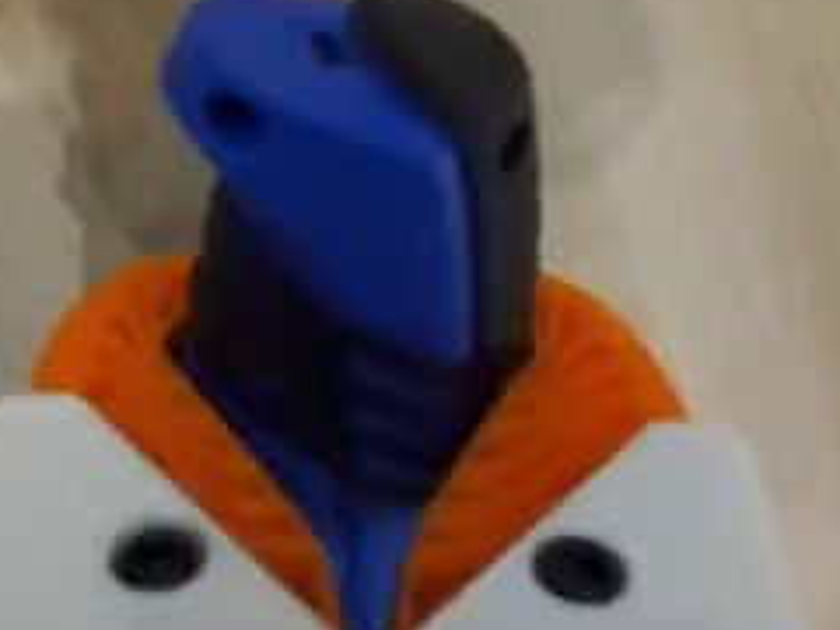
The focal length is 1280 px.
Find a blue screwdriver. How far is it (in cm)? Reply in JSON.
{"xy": [330, 194], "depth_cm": 15.4}
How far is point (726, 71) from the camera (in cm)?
27.9
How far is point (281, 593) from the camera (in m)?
0.13
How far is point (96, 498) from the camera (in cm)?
14.0
